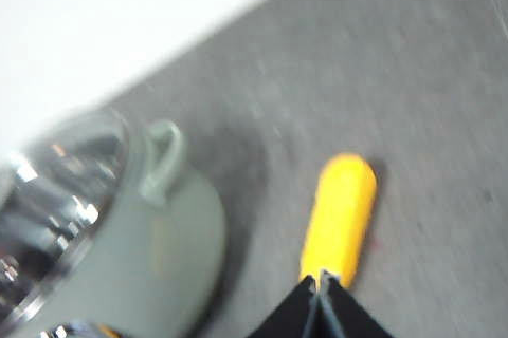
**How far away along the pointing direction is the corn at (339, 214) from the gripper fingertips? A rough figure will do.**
Roughly 9 inches.

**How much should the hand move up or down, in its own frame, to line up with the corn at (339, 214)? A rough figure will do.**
Down by 3 inches.

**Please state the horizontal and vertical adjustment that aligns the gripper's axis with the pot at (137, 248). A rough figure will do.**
Left by 5 inches; down by 3 inches.

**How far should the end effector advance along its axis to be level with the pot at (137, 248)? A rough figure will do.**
Roughly 8 inches.

